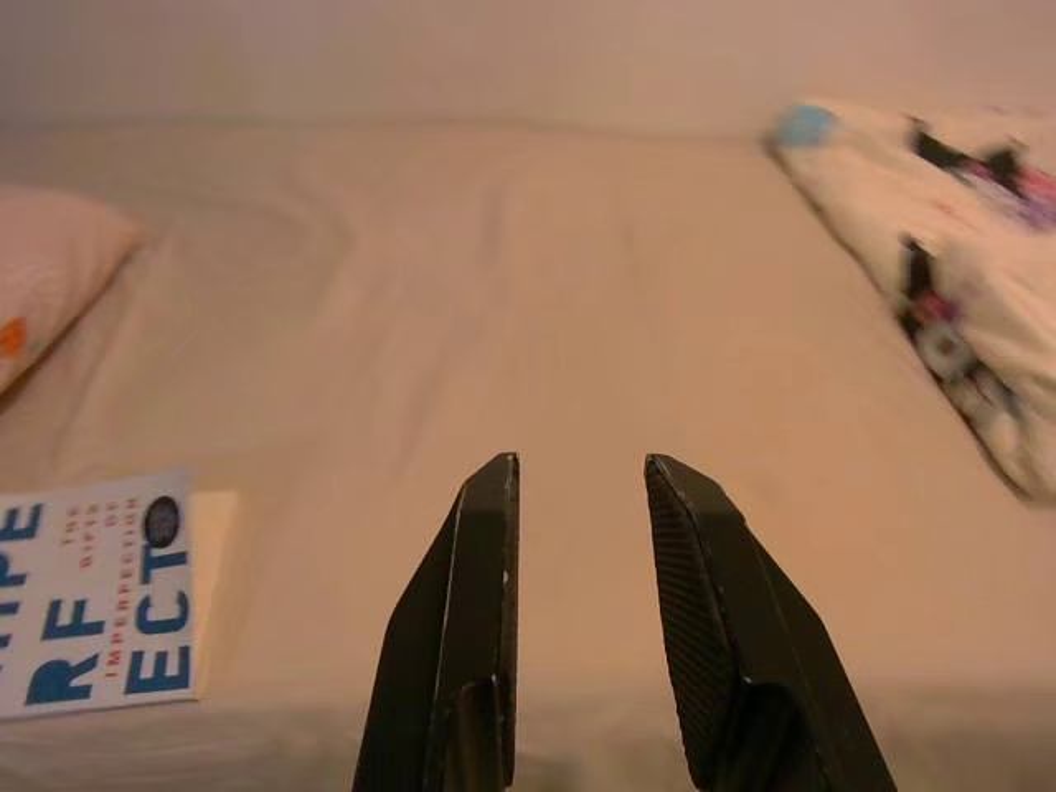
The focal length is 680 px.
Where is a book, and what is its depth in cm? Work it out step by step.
Position in the image: (104, 589)
Edges: (117, 482), (117, 707)
Span in the image = 707 - 482 = 225 px
Physical span ≈ 14.4 cm
Depth = focal length × physical span / span in the image = 680 × 14.4 / 225 = 43.5 cm
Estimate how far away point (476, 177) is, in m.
0.877
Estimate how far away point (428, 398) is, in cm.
58.5
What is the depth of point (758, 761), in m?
0.070
